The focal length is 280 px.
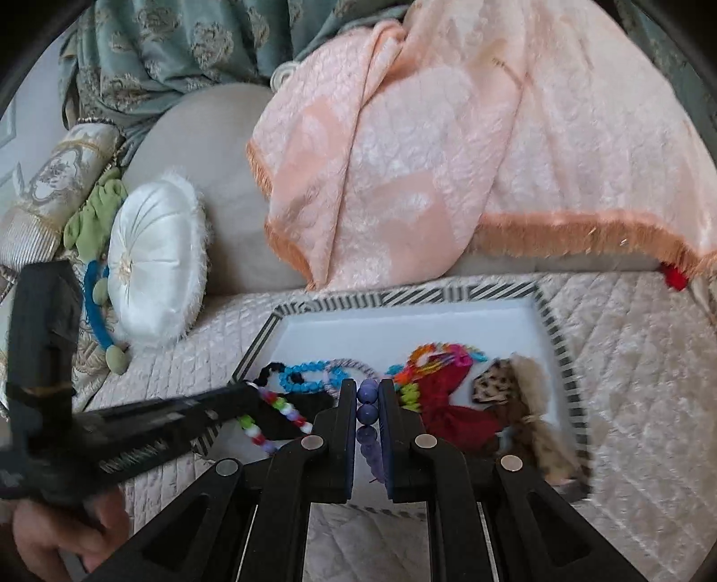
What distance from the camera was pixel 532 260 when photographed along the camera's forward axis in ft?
1.037

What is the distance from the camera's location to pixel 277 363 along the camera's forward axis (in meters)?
0.309

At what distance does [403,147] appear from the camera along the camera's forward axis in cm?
30.1

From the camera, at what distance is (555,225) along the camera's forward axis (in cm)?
26.4

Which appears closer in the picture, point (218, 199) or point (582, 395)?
point (582, 395)

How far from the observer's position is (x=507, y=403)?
0.619ft

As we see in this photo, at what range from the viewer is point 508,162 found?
9.82 inches

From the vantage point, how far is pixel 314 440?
7.6cm

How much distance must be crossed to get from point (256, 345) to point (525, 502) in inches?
12.64

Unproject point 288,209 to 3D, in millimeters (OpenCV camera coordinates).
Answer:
(-104, -159, 371)

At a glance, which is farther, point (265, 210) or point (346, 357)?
point (265, 210)

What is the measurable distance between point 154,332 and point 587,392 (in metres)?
0.668

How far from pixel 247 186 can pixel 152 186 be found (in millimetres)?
241

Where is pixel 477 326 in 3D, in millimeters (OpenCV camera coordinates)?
(128, 9, 286)

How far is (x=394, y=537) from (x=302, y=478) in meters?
0.156

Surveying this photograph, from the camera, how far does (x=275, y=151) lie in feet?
1.247

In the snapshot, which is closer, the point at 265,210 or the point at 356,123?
the point at 356,123
